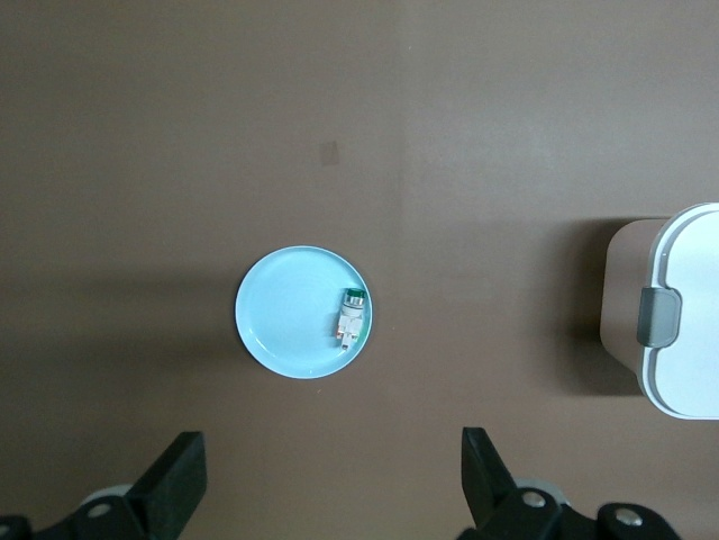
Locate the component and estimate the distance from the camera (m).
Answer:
(352, 320), 0.572 m

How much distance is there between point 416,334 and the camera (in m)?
0.613

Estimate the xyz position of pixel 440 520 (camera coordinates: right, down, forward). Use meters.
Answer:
(0.118, 0.374, 0.660)

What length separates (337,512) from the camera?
25.76 inches

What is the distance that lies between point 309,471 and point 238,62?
0.575 metres

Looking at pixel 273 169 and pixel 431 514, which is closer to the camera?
pixel 273 169

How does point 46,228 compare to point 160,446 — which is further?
point 160,446

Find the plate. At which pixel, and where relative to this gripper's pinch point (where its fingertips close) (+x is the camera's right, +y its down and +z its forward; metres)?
(305, 311), offset (-0.070, -0.013, 0.437)

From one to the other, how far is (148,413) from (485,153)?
59.5 centimetres

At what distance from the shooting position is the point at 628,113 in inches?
22.49

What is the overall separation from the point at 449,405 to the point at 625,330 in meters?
0.252

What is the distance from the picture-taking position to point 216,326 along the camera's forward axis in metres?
0.605

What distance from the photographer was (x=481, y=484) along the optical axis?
0.124m

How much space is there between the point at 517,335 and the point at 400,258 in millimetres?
201

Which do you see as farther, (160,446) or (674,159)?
(160,446)

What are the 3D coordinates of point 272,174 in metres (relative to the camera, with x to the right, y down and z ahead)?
(-0.120, -0.132, 0.575)

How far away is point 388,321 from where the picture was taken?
1.999 ft

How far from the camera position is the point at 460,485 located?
65.1 cm

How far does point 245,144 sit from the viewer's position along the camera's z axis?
0.567 metres
